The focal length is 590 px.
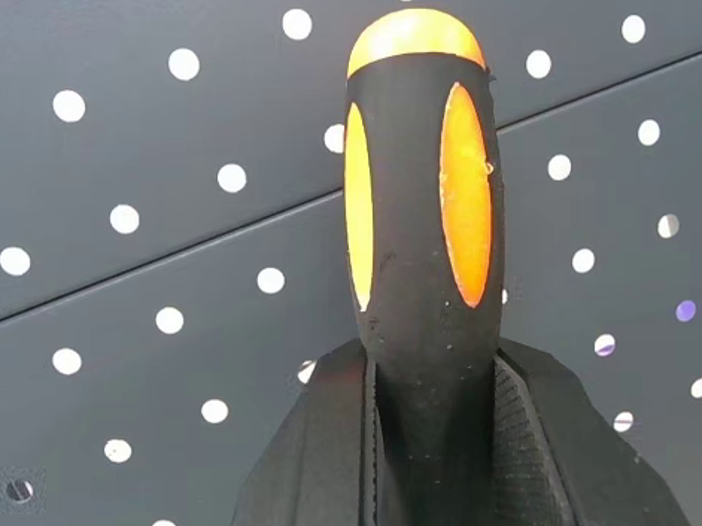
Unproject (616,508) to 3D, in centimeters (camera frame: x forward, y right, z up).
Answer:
(5.8, 2.7, -2.5)

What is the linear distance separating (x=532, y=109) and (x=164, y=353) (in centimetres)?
9.7

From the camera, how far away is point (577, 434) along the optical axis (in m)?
0.07

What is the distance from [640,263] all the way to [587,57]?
0.05 m

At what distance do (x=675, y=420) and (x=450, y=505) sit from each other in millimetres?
100

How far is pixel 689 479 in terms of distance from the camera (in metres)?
0.16

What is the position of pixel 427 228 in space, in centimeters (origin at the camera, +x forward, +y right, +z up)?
(7.9, 1.0, 0.4)

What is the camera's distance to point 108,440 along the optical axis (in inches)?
5.10

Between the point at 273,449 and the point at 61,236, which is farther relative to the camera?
the point at 61,236

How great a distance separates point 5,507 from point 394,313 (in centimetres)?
10.6

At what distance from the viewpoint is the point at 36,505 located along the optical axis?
13.0cm

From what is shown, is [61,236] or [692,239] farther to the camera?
[692,239]

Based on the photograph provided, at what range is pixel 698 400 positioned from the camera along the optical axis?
0.15 metres

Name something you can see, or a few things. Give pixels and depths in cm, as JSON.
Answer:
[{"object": "orange-and-black screwdriver", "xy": [418, 240], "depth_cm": 7.9}]

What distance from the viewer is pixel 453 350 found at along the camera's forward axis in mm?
80

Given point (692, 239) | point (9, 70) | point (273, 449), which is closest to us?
point (273, 449)

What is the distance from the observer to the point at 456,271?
0.08 m

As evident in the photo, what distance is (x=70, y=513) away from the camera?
0.431ft
